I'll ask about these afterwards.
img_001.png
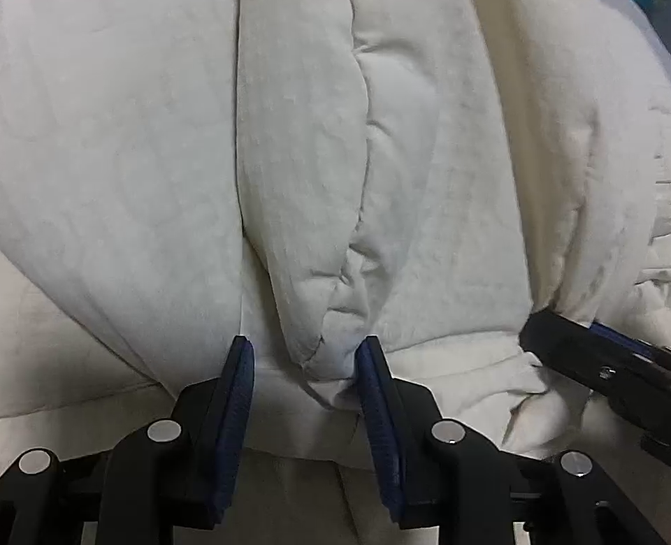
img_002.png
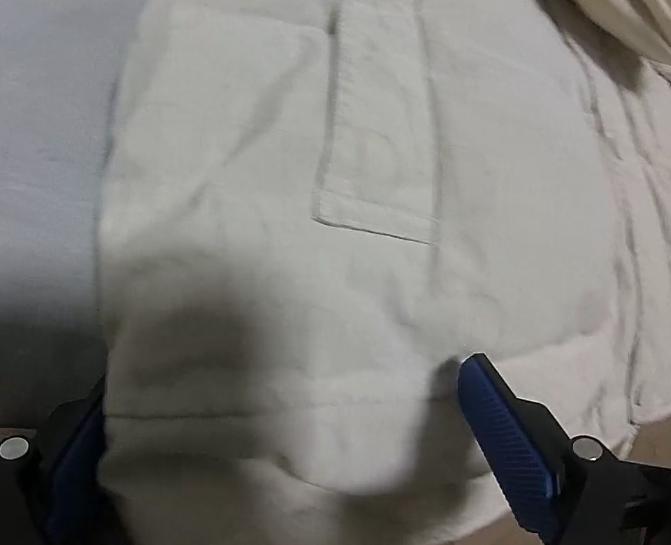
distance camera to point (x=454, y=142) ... 14.7 cm
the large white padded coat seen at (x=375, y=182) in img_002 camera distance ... 13.0 cm
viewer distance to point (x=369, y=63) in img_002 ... 13.9 cm
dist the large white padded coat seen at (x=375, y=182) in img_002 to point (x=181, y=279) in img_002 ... 6.5 cm
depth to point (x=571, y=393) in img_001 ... 14.4 cm
